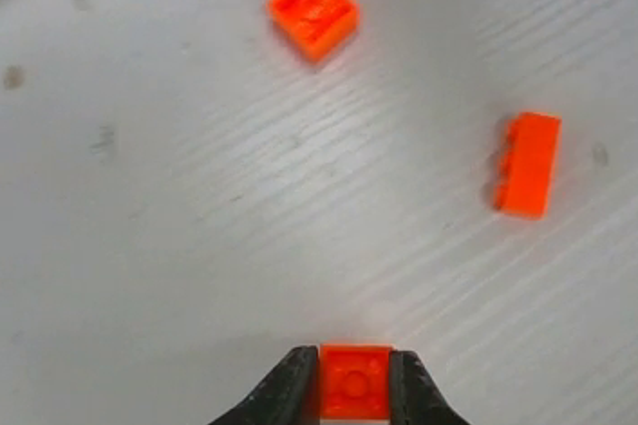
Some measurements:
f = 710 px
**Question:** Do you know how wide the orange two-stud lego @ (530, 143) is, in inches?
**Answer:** 0.5 inches

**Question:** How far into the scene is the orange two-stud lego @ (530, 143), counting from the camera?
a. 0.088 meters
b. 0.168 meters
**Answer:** b. 0.168 meters

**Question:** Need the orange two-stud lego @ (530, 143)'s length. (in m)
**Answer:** 0.025 meters

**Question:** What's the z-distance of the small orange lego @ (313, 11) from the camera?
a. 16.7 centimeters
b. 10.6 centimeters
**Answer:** a. 16.7 centimeters

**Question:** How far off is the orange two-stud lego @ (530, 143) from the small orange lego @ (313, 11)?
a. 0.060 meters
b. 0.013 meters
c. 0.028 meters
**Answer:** a. 0.060 meters

